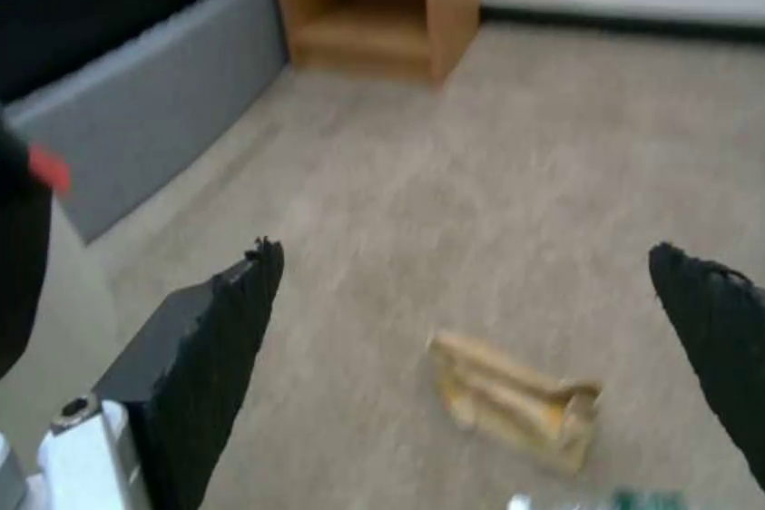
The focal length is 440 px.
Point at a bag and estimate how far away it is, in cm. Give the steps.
Position in the image: (520, 398)
Edges: (435, 375), (594, 432)
Size in pixels = √((594 - 435)² + (432 - 375)²) = 169 px
Actual size ≈ 17.6 cm
Depth = focal length · actual size / size in pixels = 440 · 17.6 / 169 = 45.8 cm
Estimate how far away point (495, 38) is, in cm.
113.7
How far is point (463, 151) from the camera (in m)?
0.84
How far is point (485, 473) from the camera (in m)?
0.46
